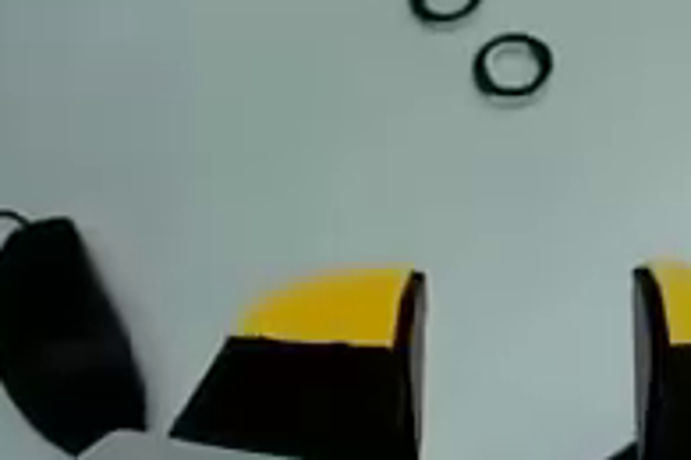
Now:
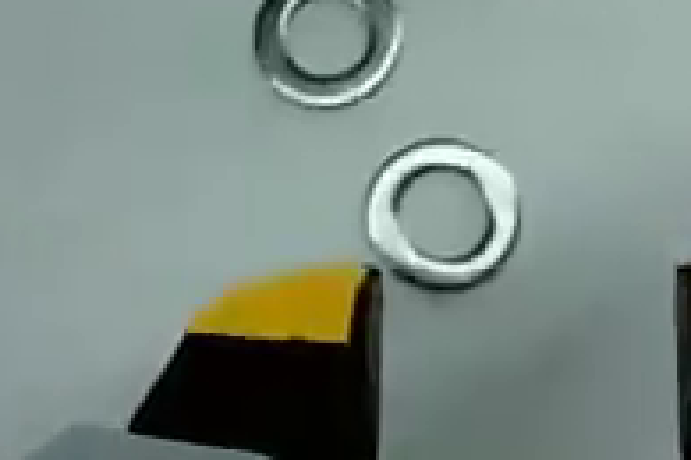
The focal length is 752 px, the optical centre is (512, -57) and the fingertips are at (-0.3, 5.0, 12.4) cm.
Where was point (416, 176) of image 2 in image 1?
[501, 53]
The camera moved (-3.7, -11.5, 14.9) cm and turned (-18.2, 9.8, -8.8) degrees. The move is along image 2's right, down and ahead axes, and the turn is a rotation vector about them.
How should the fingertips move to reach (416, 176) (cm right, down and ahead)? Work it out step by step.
Same point in image 1: (501, 53)
Lens distortion: small
Corrected for the turn = (501, 53) rotated by (18.2, -9.8, 8.8) degrees = (371, -201)
Disparity in y = -201 - 176 = -377 px
Pixels from centre = -201 - (-57) = -144 px
Depth = (focal length × move down - pixels from centre × move ahead) / disparity = (752 × (-11.5) - (-144) × 14.9) / (-377) = (-8648 - (-2145.6)) / (-377) = -6502.4 / (-377) = 17.2 cm
Right of the camera ≈ -2.3 cm
Down from the camera ≈ 5.5 cm
From the fingertips = (right, down, depth) - fingertips = (-2.3, 5.5, 17.2) - (-0.3, 5.0, 12.4) = (-2.0, 0.5, 4.8) cm
Would closing now pinch that exact spot? no
